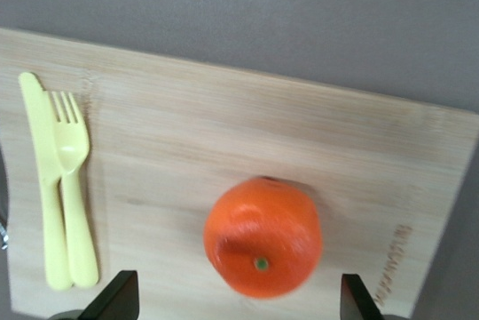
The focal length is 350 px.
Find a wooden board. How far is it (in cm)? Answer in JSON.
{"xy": [241, 141], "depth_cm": 23.6}
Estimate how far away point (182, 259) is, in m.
0.269
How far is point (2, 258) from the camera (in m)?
0.298
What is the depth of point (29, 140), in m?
0.251
